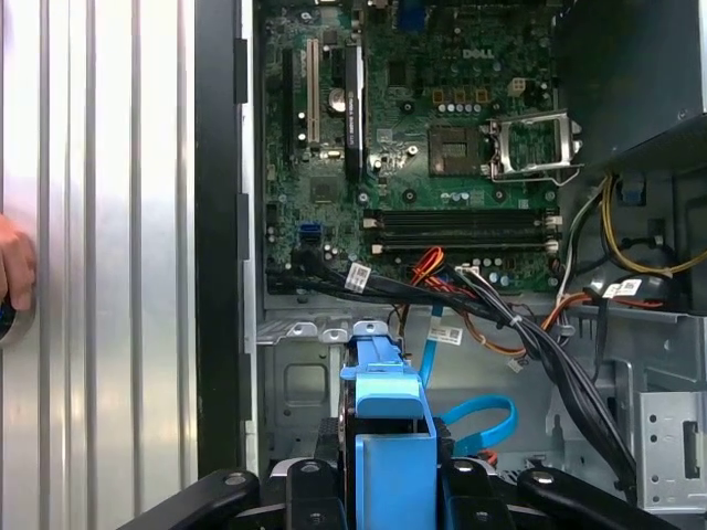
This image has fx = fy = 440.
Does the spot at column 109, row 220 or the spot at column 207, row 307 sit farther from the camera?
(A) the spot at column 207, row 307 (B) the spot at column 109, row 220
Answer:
(B)
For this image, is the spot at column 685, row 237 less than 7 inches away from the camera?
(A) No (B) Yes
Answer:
(A)
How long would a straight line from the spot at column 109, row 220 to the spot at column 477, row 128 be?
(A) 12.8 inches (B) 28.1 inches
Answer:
(A)
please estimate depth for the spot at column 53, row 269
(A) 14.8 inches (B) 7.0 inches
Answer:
(A)
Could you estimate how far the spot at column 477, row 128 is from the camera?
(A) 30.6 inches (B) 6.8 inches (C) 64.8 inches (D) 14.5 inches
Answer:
(D)
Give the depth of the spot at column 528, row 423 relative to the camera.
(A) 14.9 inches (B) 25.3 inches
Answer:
(A)
